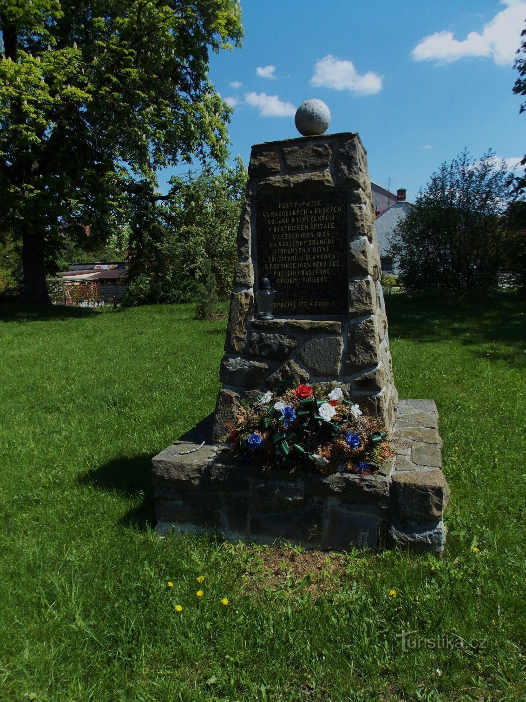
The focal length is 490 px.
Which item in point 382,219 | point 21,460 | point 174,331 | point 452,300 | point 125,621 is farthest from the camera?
point 382,219

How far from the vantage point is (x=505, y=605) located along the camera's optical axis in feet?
8.01

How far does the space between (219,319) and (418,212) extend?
8.03 metres

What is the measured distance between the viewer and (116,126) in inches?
602

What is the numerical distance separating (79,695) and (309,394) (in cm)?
199

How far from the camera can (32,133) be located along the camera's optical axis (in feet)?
43.6

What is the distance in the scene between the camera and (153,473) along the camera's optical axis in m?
3.27

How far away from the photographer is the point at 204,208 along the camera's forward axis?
72.2 feet

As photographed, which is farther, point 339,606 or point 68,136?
point 68,136

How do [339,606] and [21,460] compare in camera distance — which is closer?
[339,606]

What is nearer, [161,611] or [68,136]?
[161,611]

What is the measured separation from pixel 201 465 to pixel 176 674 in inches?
49.8

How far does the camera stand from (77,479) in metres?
4.00

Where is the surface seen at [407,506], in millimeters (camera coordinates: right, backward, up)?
(832, -2813, -896)

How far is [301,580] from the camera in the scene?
278 centimetres

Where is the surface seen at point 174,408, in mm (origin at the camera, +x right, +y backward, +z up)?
(-1025, -5676, -673)

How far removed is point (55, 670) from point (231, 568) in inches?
40.8

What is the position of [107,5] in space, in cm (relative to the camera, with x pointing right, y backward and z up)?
(-475, -1493, 1051)

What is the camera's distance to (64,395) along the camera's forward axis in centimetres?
633

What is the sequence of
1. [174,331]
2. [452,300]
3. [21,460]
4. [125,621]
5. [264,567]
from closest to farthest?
[125,621], [264,567], [21,460], [174,331], [452,300]

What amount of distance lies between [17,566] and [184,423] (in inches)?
97.1

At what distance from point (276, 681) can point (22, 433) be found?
392 centimetres

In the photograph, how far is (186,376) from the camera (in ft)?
23.7
